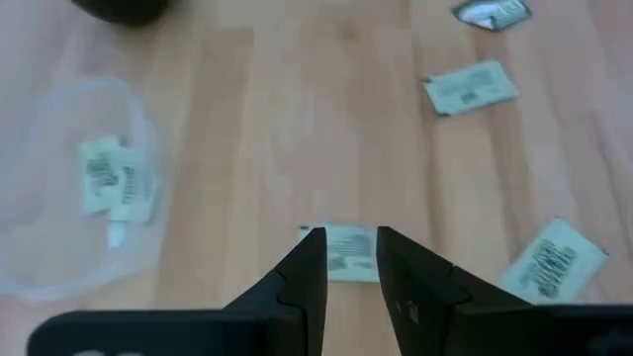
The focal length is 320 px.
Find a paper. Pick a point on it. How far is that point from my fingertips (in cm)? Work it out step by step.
Where the fingertips would meet: pixel (348, 237), depth ≈ 11.0 cm
Paper: pixel (476, 87), depth ≈ 24.3 cm
Forward = object depth − fingertip depth = 24.3 − 11.0 = 13.3 cm
Right of the fingertips ≈ 11.0 cm
Down from the fingertips ≈ -9.0 cm
Distance = √(forward² + right² + down²) = √(13.3² + 11.0² + (-9.0)²) = 19.5 cm
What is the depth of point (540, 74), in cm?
24.1
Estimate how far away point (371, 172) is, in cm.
22.9
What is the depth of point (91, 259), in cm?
22.9
